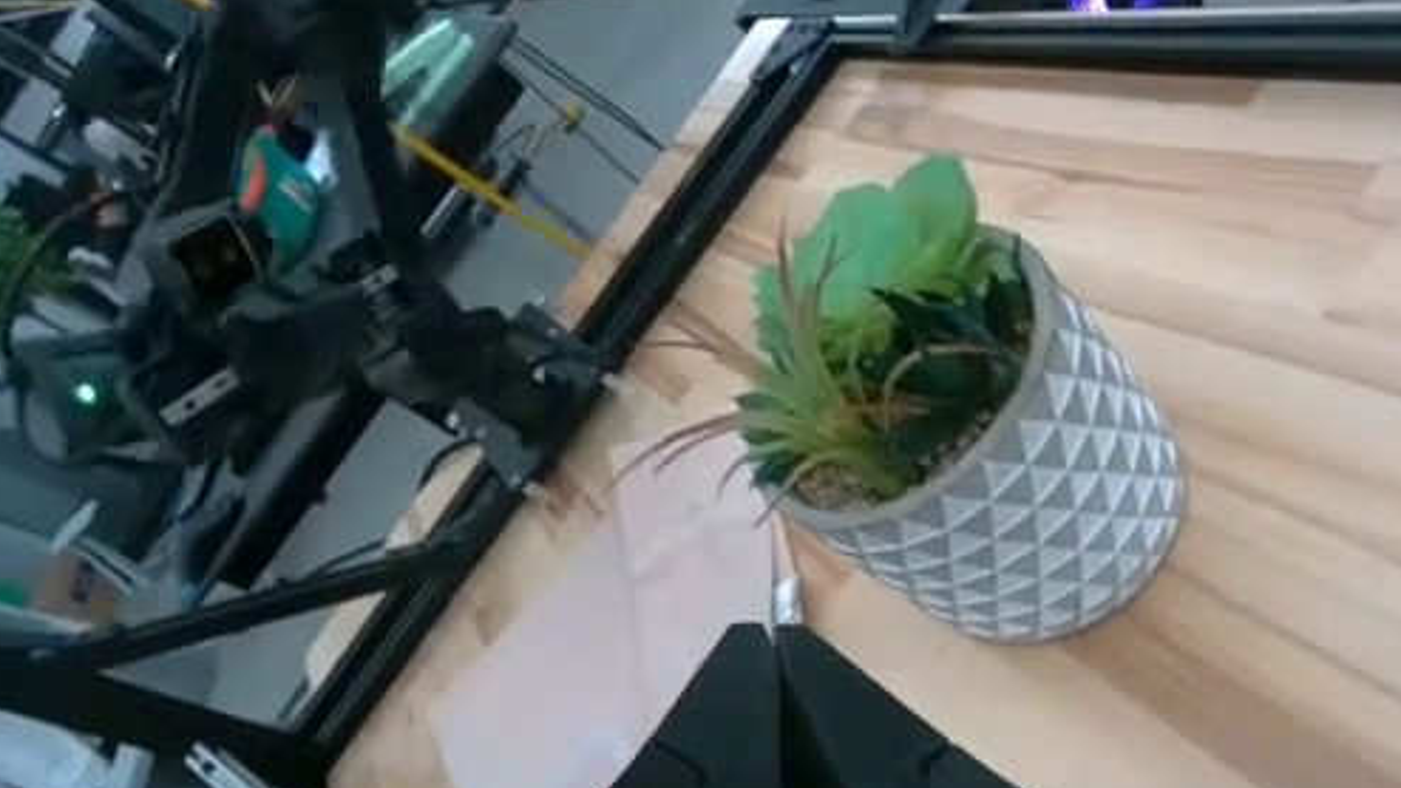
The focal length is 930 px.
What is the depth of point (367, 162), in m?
0.60
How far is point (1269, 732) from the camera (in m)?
0.31
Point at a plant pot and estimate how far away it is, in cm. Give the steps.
Location: (1022, 545)
Edge pixels: (911, 596), (1128, 369)
Apparent span = √((1128 - 911)² + (596 - 369)²) = 314 px
True span ≈ 11.3 cm
Depth = focal length × true span / apparent span = 930 × 11.3 / 314 = 33.5 cm
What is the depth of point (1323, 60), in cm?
41.0
